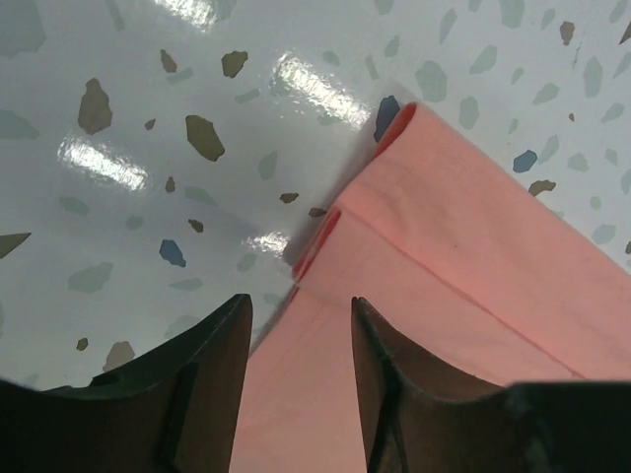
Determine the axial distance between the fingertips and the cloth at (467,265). Approximately 6.0 cm.
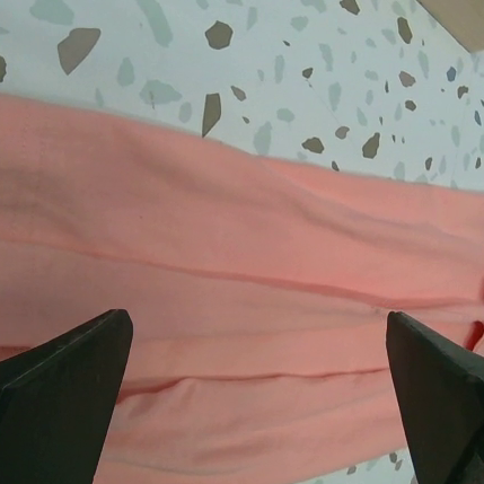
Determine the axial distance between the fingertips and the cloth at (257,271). Approximately 9.2 cm.
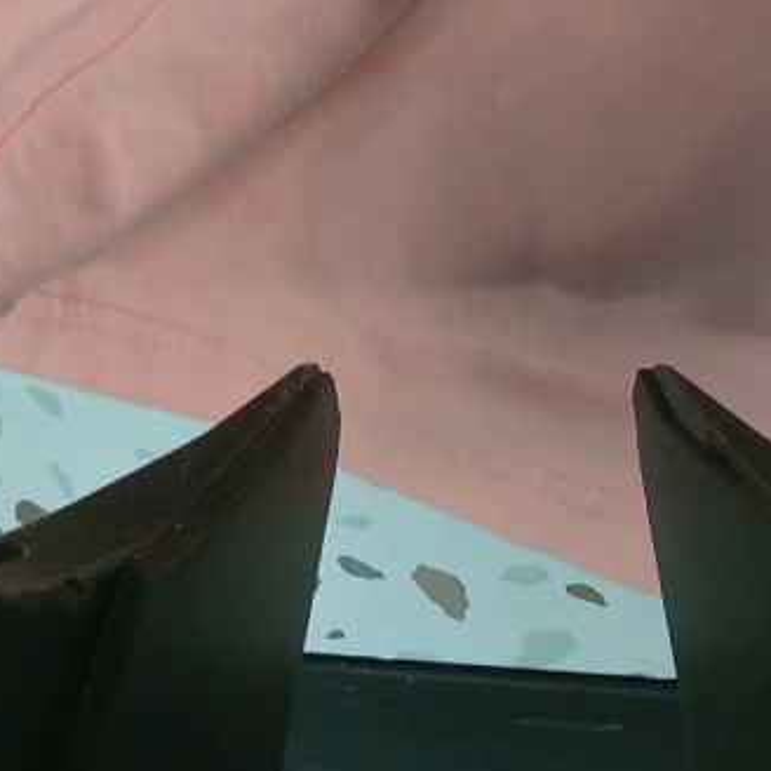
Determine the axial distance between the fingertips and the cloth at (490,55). Approximately 3.6 cm.
